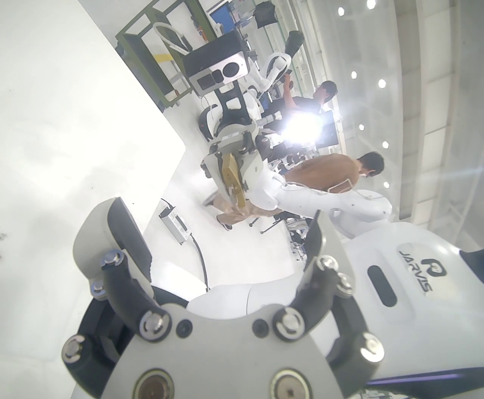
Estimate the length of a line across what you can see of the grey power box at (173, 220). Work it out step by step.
Real size: about 27.7 cm
Endpoints: (164, 209), (187, 239)
Size in pixels = sqrt((187 - 164)^2 + (239 - 209)^2) = 38 px
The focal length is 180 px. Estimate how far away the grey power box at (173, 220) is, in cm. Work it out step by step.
Depth = focal length * real size / size in pixels = 180 * 27.7 / 38 = 131.2 cm
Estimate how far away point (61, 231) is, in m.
0.262
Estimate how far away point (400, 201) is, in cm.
492.0
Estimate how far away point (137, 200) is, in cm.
41.5
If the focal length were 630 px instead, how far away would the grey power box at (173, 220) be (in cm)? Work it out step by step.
Depth = focal length * real size / size in pixels = 630 * 27.7 / 38 = 459.2 cm
